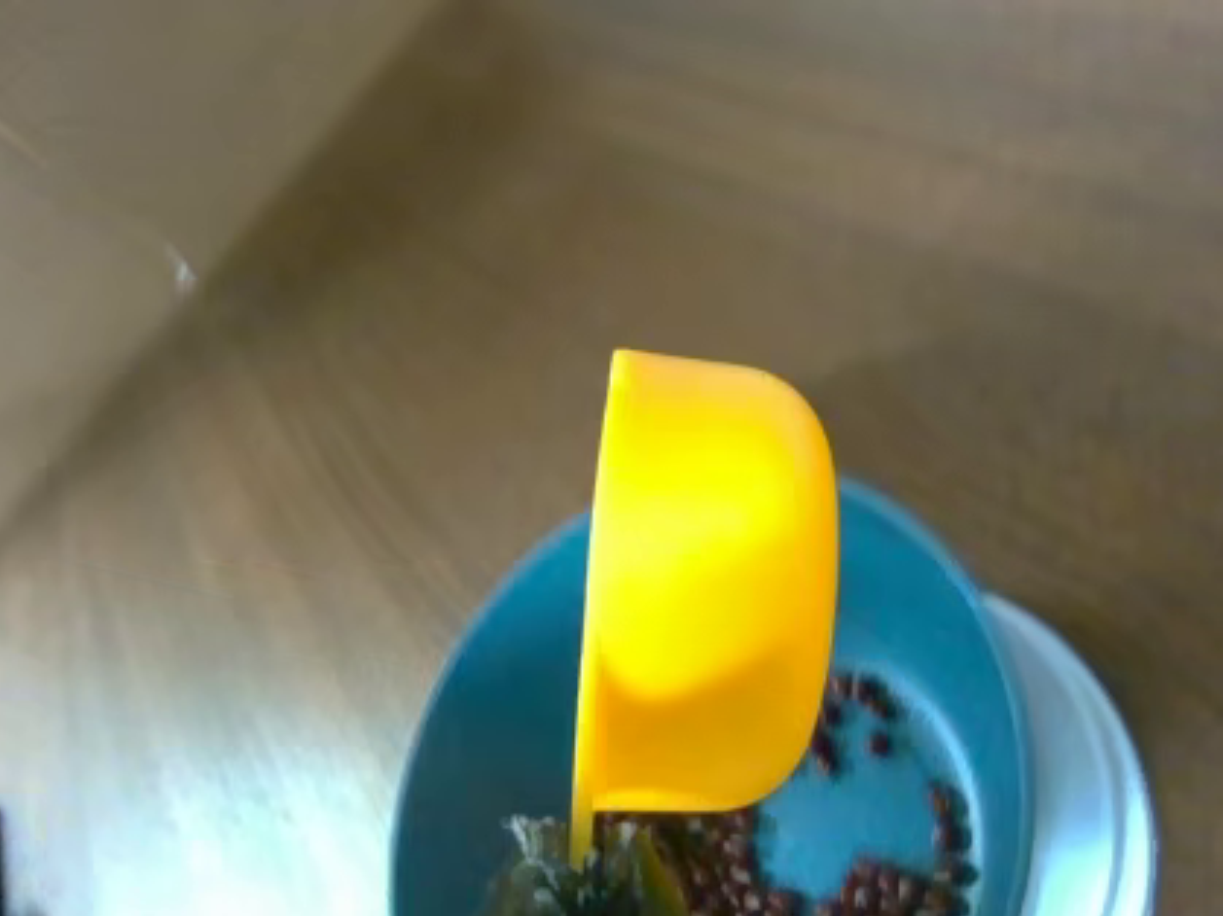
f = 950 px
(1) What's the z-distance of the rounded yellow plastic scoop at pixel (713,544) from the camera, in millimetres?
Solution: Depth: 106 mm.
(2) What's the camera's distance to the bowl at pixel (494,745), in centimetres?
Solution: Maybe 27.9 cm.
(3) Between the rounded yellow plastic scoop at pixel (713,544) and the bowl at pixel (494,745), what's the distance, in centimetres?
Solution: That's roughly 19.0 cm.
